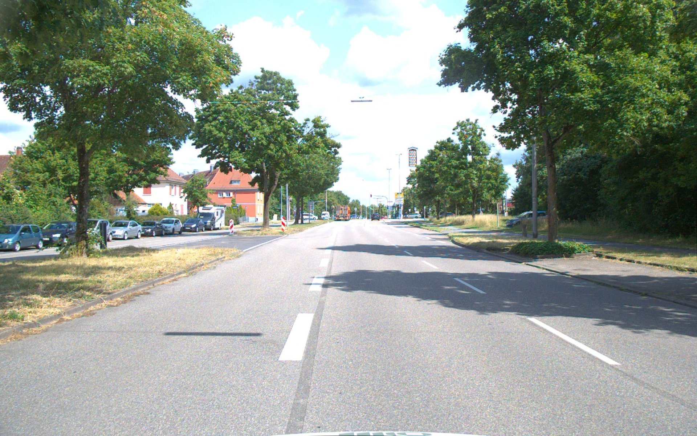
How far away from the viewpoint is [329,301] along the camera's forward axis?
11080mm

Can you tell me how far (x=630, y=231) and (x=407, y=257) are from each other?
17.6m

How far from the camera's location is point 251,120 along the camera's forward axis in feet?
157

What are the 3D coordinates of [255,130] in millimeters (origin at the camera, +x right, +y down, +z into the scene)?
(-8485, -6802, 50161)

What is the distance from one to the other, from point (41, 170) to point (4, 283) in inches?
1269

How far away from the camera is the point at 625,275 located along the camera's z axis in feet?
51.6

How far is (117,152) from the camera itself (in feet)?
57.4

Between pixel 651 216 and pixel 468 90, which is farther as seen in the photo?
pixel 651 216

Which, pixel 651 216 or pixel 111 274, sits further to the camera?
pixel 651 216

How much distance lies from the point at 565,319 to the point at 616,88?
12.7 metres

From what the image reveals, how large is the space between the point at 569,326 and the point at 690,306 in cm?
355

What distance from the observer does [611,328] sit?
8.64 meters

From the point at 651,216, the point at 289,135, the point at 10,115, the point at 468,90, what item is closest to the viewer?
the point at 10,115

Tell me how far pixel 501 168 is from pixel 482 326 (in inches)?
2161

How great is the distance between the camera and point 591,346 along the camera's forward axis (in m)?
7.41

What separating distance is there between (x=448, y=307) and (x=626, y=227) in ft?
93.4

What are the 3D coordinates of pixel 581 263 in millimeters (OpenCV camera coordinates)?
(7545, 1536, 19452)

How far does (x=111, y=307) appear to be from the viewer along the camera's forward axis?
32.7 ft

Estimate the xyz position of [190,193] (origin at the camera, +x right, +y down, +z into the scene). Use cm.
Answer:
(-2170, -259, 7761)

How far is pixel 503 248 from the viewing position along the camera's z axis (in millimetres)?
26146

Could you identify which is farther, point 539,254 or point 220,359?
point 539,254

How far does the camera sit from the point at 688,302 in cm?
1105

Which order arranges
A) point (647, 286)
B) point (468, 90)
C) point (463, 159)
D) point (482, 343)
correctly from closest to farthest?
point (482, 343) → point (647, 286) → point (468, 90) → point (463, 159)
